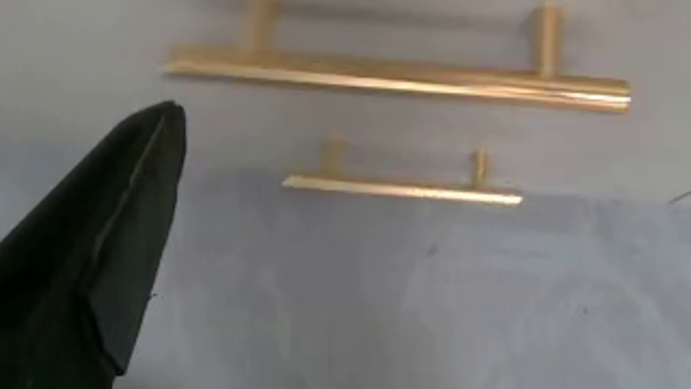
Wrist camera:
> distance point (x=318, y=219) and point (x=361, y=353)
(Unit: metres)
Looks like 0.122 meters.
> Depth reading at point (x=266, y=351), in metres?
Around 0.625 meters.
> Camera distance of point (x=318, y=219), in metres?
Depth: 0.642 meters.
> Does point (x=577, y=325) lie beyond 0.79 meters of the camera?
No.
> How far away from the viewer does point (x=223, y=305) sit, in metres?
0.637 meters.
> Tell me if point (x=573, y=359) is beyond 0.3 meters from the camera.
Yes.
> How far does the camera sit from point (x=381, y=307), in metres?
About 0.620 meters from the camera.
